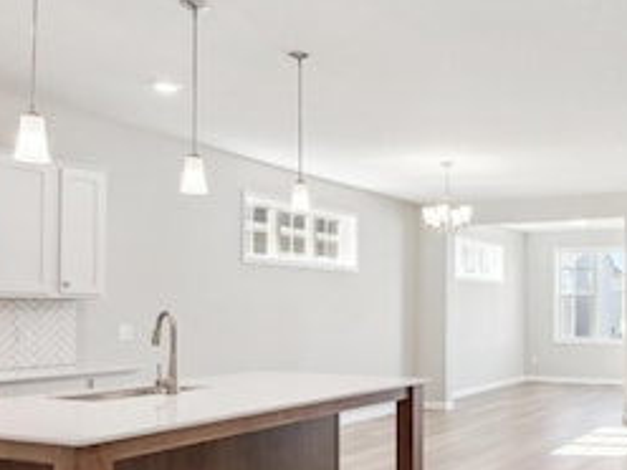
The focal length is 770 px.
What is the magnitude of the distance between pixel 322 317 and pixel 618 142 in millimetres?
3576

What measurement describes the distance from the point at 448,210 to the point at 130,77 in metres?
2.92

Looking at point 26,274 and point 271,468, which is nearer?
point 271,468

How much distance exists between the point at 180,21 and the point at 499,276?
8623mm

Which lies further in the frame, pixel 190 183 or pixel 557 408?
pixel 557 408

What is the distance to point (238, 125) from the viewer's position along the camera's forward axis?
19.7 feet

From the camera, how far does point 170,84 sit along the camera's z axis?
5079 millimetres

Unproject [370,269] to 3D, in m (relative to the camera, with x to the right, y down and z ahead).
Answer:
(0.69, 0.40, 8.91)

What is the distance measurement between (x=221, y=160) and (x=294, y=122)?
136cm

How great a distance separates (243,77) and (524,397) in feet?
22.7

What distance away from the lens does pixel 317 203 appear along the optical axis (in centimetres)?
808

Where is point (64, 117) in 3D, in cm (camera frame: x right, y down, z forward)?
(-158, -77, 581)

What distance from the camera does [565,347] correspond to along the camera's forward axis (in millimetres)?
11875

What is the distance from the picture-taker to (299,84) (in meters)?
4.83

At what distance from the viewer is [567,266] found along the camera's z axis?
12.1 metres

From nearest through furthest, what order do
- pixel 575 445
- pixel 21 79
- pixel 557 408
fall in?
pixel 21 79 → pixel 575 445 → pixel 557 408

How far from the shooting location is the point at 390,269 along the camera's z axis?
9255mm

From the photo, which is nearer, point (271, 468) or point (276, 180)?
point (271, 468)

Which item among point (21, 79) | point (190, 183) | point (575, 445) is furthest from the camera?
point (575, 445)

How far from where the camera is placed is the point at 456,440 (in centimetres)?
706

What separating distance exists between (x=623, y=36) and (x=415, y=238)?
6175 millimetres

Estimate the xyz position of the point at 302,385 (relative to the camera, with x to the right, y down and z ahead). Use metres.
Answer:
(-0.03, 0.77, 4.04)

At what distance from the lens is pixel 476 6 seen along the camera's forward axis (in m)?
3.41
